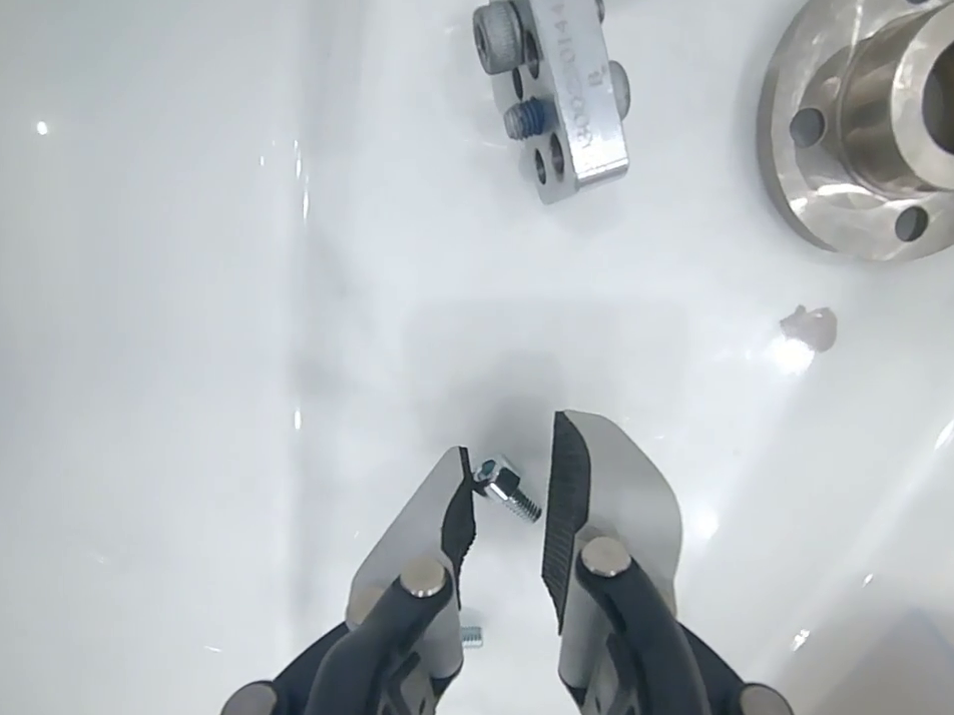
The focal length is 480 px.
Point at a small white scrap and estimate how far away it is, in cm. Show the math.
Pixel: (812, 325)
Edges: (779, 325), (836, 332)
Apparent size = √((836 − 779)² + (332 − 325)²) = 57 px
Physical size ≈ 1.5 cm
Depth = focal length × physical size ÷ apparent size = 480 × 1.5 ÷ 57 = 12.6 cm
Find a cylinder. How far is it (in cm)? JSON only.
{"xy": [562, 71], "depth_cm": 7.7}
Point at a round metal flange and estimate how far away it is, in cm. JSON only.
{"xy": [907, 98], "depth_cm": 8.4}
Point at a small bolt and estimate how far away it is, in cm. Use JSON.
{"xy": [509, 495], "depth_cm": 14.5}
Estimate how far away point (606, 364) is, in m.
0.132
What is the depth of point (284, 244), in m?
0.124
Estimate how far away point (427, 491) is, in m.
0.109
